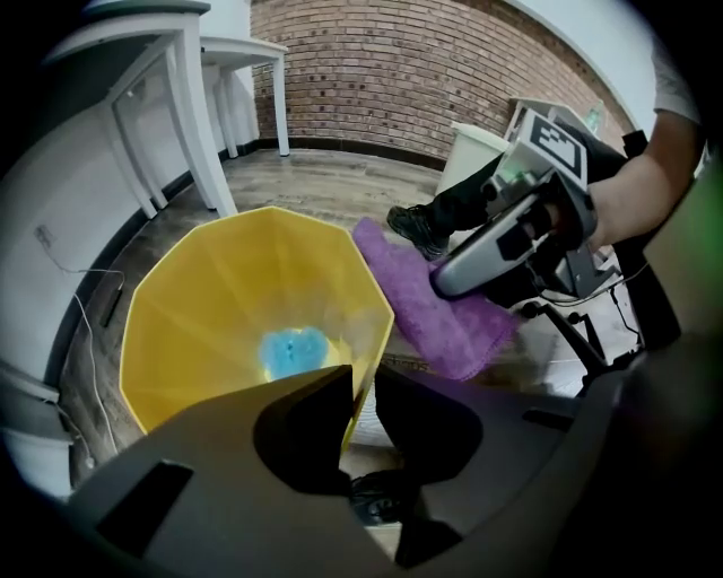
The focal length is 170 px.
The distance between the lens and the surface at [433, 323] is 11.6 centimeters.
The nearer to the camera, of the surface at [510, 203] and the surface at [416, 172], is the surface at [510, 203].
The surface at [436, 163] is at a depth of 110.5 centimeters.
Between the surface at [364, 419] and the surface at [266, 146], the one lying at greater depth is the surface at [266, 146].
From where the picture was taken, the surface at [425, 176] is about 102.0 centimeters away.
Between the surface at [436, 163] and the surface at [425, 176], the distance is 26.9 centimeters.
